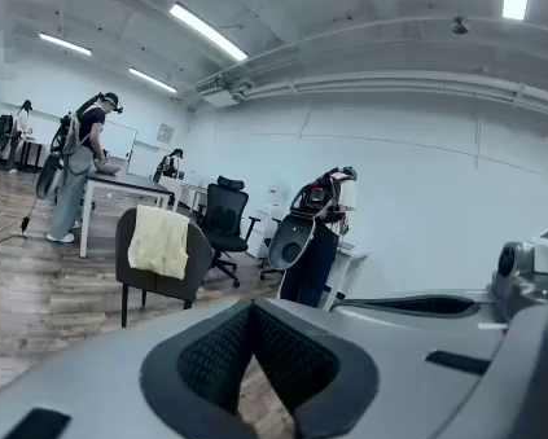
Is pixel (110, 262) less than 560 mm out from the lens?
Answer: no
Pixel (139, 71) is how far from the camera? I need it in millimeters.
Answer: approx. 2875 mm
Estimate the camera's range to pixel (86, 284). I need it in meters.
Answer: approx. 0.988 m
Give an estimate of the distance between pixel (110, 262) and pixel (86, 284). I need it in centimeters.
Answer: approx. 41.9 cm
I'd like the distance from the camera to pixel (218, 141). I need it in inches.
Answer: approx. 169.7 in
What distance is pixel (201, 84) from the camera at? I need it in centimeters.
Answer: approx. 352.3 cm
